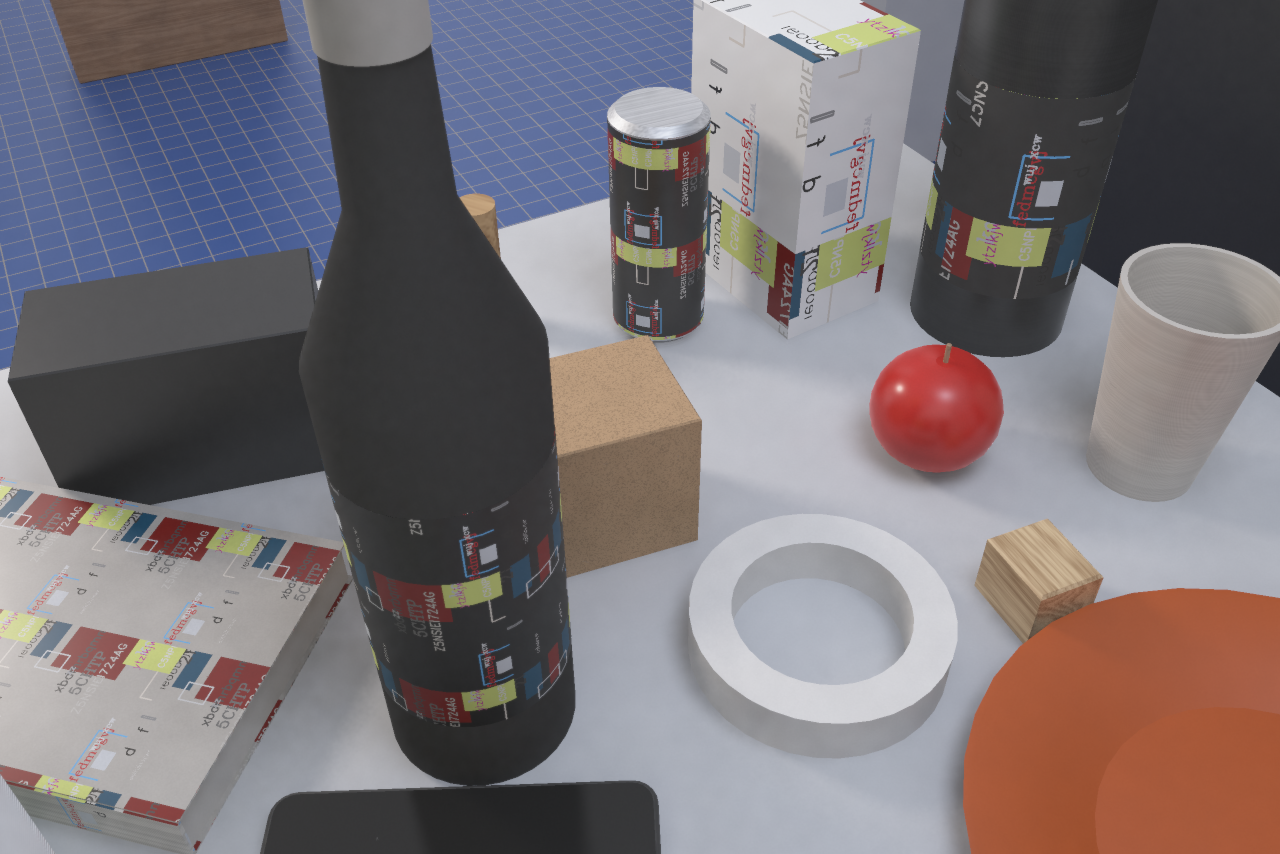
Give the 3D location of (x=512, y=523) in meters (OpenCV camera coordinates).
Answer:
(-0.040, 0.031, 0.366)

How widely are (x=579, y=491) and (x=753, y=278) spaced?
0.225m

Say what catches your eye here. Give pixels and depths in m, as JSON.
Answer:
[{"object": "block", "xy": [1035, 577], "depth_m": 0.484}, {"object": "can", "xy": [658, 211], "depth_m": 0.599}]

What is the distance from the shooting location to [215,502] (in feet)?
1.865

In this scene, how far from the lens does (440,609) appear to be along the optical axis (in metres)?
0.379

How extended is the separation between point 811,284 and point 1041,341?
0.133m

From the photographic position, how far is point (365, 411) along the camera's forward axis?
0.327 meters

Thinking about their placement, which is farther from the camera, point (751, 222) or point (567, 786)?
point (751, 222)

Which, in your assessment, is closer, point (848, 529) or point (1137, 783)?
point (1137, 783)

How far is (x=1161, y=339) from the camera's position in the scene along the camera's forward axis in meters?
0.498

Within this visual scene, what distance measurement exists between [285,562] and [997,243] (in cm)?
38.7

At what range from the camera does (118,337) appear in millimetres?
523

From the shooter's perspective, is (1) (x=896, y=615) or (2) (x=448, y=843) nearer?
(2) (x=448, y=843)

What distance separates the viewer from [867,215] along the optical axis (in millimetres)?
637

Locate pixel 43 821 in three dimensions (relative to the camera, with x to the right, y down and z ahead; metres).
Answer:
(-0.228, 0.151, 0.441)

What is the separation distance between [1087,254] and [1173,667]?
56.4 centimetres

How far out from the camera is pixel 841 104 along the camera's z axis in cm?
57.7

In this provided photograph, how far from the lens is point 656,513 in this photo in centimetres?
52.3
